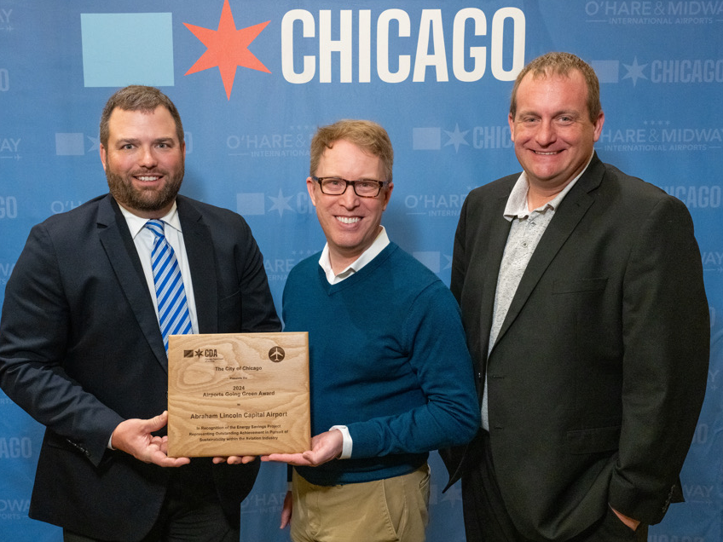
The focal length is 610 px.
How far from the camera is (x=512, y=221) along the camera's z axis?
1745 mm

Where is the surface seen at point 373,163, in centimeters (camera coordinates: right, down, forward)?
(3, -27, 155)

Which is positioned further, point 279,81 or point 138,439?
point 279,81

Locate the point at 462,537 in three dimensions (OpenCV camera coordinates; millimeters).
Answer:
(475, 1253, 2872)

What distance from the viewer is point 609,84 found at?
2567 millimetres

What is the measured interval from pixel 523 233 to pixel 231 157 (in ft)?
4.55

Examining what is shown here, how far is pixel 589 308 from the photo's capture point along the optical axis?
5.04ft

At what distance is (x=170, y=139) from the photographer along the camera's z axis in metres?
1.74

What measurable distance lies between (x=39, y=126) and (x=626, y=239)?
2.30m

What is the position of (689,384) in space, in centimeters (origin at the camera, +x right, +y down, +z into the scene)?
(82, 29, 154)

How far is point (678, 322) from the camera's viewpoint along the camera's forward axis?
1.49 meters

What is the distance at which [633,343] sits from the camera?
1.50 meters

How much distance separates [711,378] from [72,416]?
2.56 m

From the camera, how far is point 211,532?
5.97 ft

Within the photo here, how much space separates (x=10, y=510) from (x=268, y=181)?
1885 mm

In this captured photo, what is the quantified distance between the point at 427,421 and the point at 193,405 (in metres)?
0.58

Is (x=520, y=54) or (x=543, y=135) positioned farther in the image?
(x=520, y=54)

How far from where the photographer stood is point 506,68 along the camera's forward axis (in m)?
2.54

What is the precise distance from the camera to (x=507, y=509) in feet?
5.54

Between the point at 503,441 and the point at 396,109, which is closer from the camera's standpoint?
the point at 503,441

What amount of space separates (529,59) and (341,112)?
0.81 metres
